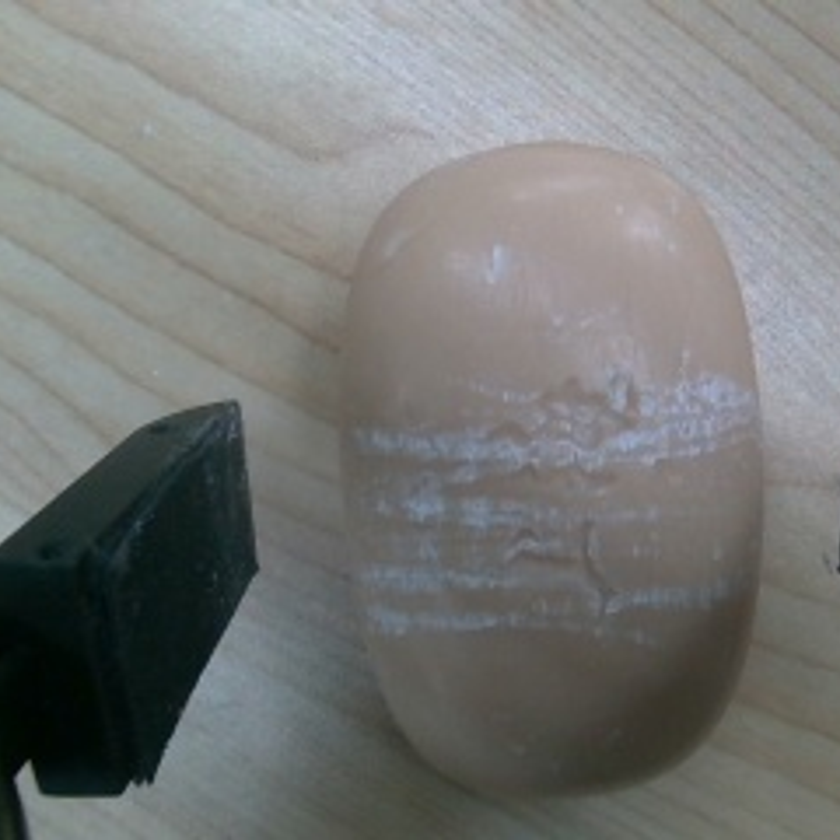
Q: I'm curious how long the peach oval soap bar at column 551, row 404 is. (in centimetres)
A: I make the peach oval soap bar at column 551, row 404 about 8.7 centimetres.
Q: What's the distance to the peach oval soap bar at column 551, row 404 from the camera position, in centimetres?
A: It's roughly 9.5 centimetres from the lens.
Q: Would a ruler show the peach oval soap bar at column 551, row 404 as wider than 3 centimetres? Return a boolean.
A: True
